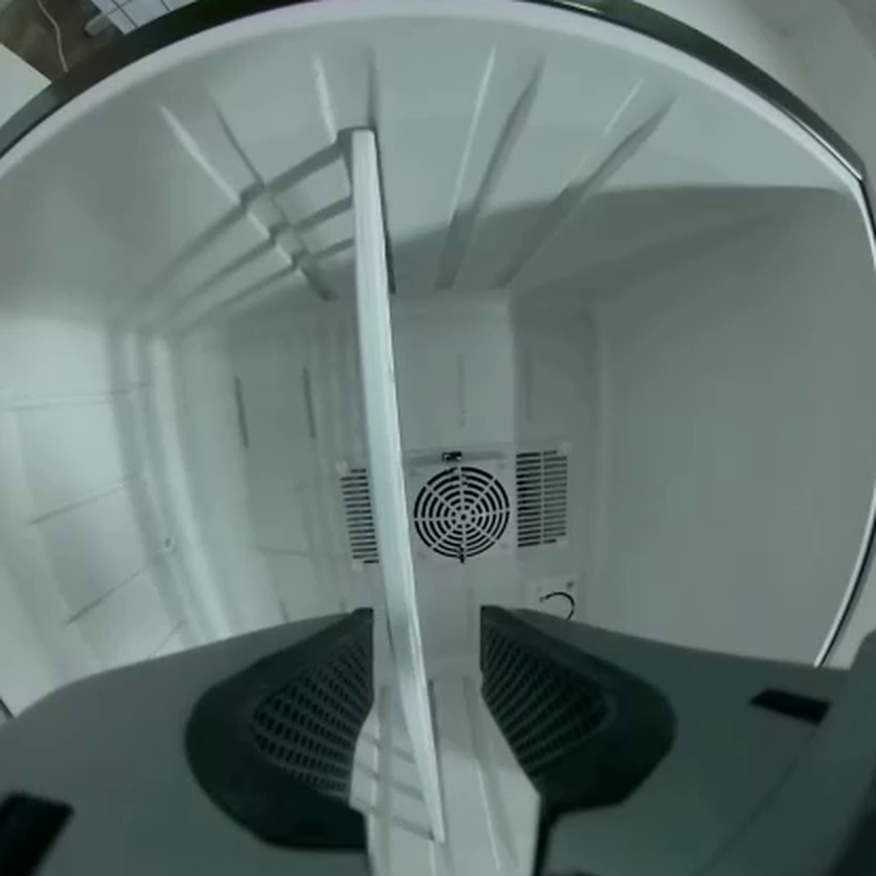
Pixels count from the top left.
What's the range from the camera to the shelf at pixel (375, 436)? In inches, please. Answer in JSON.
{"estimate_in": 3.0}
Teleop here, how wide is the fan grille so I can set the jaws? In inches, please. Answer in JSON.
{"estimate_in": 3.2}
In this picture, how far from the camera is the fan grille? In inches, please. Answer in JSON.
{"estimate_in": 10.2}
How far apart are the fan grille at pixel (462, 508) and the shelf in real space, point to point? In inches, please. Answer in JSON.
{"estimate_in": 7.6}
